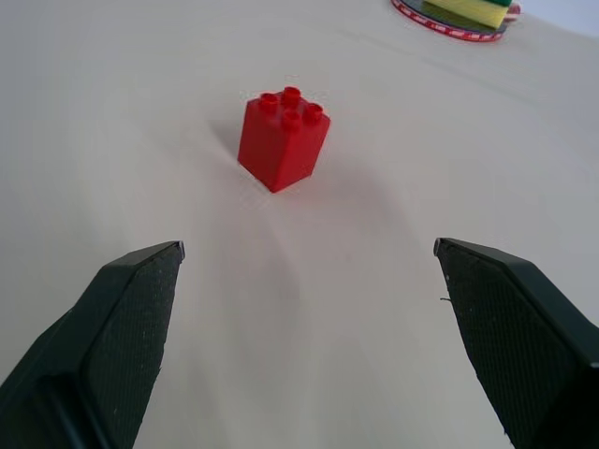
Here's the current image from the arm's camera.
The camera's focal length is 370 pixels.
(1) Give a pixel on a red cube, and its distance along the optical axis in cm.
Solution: (283, 138), 17.6 centimetres
